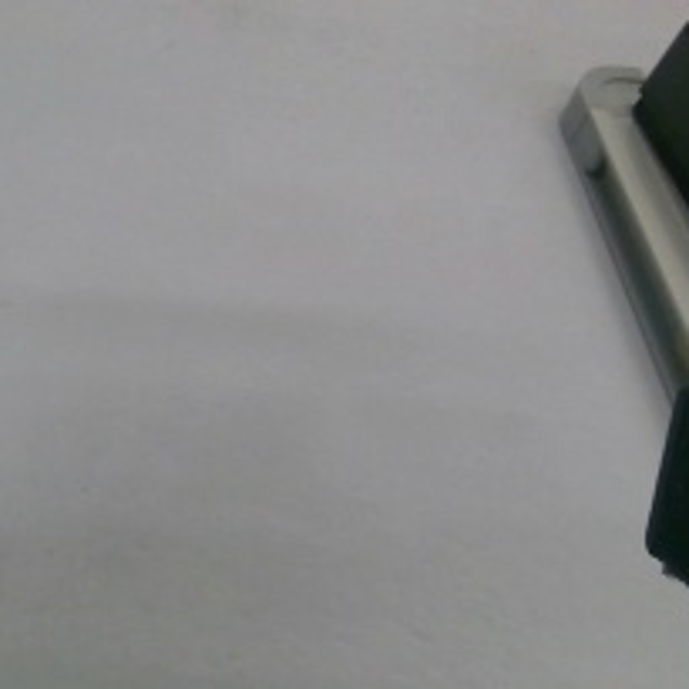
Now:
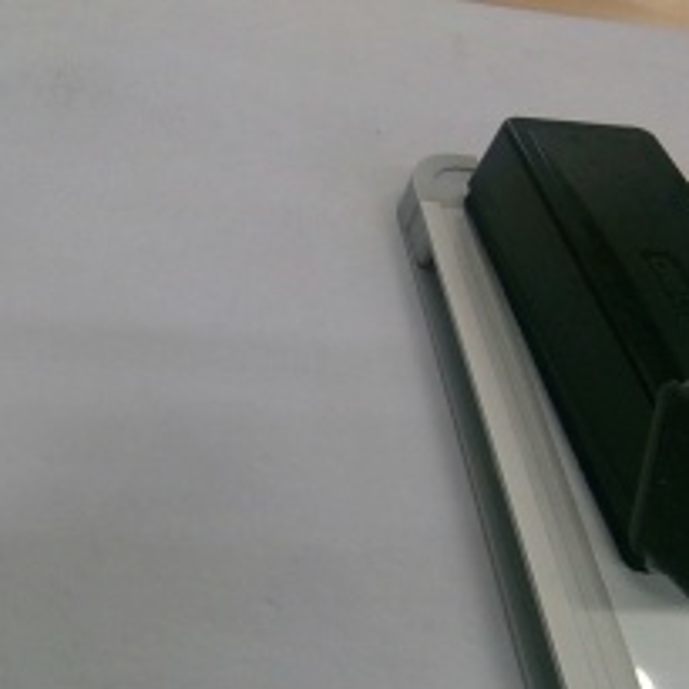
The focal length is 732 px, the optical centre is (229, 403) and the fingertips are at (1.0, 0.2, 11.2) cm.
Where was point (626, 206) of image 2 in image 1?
out of view
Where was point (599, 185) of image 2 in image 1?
out of view
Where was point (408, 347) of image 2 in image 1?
[583, 251]
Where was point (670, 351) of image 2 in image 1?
out of view
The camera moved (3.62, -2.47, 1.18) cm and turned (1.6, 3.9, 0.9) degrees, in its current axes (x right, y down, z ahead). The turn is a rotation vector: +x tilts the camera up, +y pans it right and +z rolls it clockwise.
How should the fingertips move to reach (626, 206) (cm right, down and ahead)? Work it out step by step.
Match in image 1: out of view, so can't triangulate
Depth by eye ≈ 18.9 cm
Right of the camera ≈ 10.4 cm
Down from the camera ≈ -5.1 cm
From the fingertips = (right, down, depth) − fingertips = (10.4, -5.1, 18.9) − (1.0, 0.2, 11.2) = (9.4, -5.3, 7.7) cm
Would the fingertips close on that exact spot? no
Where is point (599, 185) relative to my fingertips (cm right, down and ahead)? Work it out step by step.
Match in image 1: out of view, so can't triangulate
Depth by eye ≈ 19.4 cm
Right of the camera ≈ 9.9 cm
Down from the camera ≈ -5.9 cm
From the fingertips = (right, down, depth) − fingertips = (9.9, -5.9, 19.4) − (1.0, 0.2, 11.2) = (8.9, -6.1, 8.2) cm
Would the fingertips close on that exact spot? no
